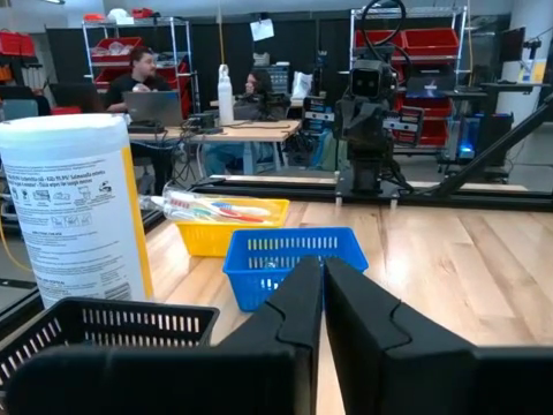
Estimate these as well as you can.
[request] From where this photo was taken, how far away is point column 283, row 167? Measure in metres. Number only.
[reply] 3.31
[request] Estimate how far the blue tray at pixel column 292, row 249 lies from point column 1, row 61 in the physical scene. Measure in metres. Number only.
[reply] 2.99
[request] How far off is point column 1, row 61 from whoever took this picture? Measure in metres. Number only.
[reply] 2.57
[request] Depth estimate for the blue tray at pixel column 292, row 249, please. Measure in metres. Number only.
[reply] 0.49
[request] Could you estimate how far point column 425, row 74 is from the camera? Measure in metres. Number only.
[reply] 3.11
